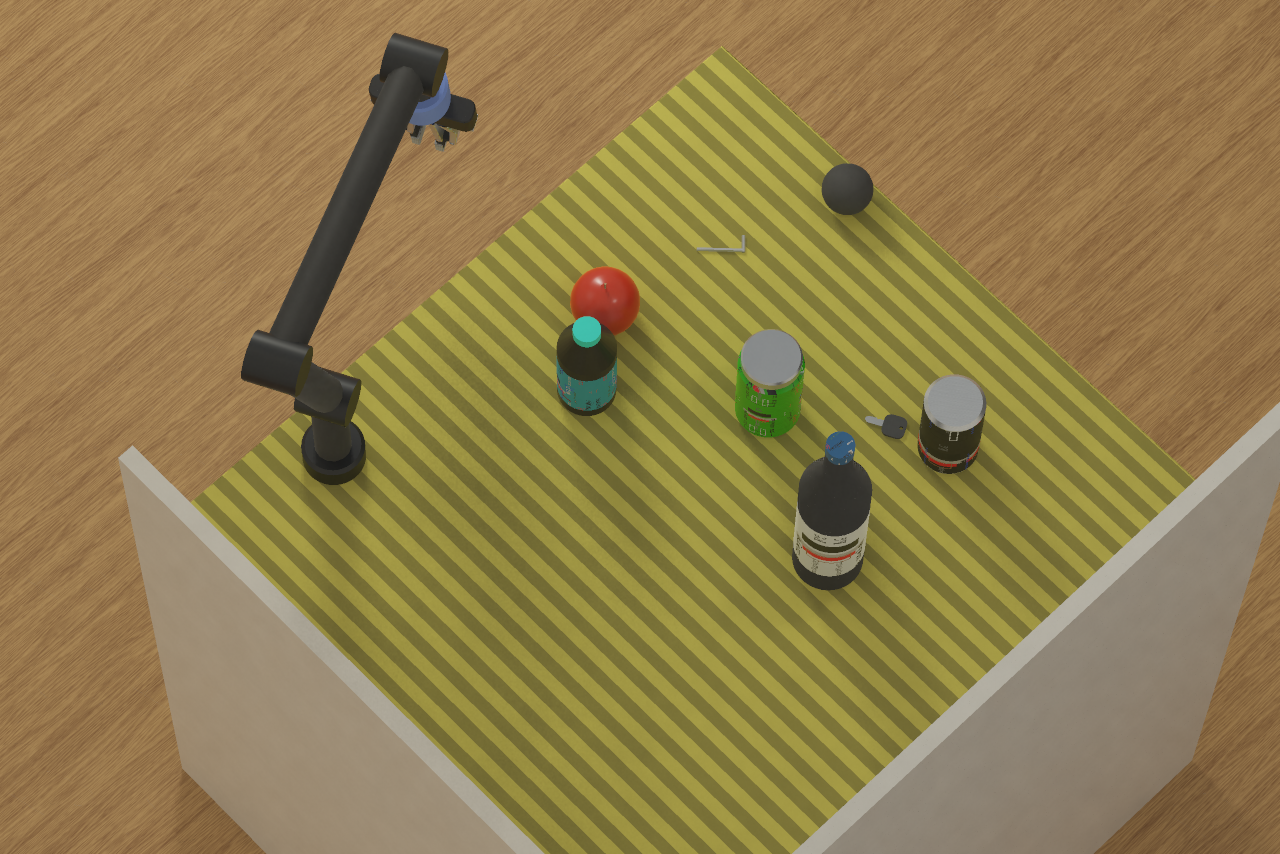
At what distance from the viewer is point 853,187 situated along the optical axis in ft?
18.530

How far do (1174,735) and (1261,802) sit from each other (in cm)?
23.5

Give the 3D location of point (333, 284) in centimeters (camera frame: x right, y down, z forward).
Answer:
(-30.3, -14.1, 514.7)

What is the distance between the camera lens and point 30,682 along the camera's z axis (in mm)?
6235

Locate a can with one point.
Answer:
[951, 424]

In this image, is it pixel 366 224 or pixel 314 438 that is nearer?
pixel 314 438

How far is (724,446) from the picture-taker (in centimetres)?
558.3

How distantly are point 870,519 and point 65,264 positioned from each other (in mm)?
1354

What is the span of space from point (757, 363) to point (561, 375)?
0.217 m

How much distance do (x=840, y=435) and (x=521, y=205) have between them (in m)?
1.316

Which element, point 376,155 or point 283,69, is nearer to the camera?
point 376,155

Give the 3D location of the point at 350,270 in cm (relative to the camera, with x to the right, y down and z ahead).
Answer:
(-35.9, -19.4, 645.8)

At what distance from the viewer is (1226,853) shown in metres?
6.165

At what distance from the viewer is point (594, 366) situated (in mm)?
5492

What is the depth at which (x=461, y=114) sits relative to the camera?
540.4 cm

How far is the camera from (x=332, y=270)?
514.4 centimetres

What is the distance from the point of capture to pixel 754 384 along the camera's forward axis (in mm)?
5474

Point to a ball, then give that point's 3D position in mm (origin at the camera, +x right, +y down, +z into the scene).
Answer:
(847,189), at (225, -258, 5648)

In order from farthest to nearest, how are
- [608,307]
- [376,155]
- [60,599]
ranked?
[60,599], [608,307], [376,155]
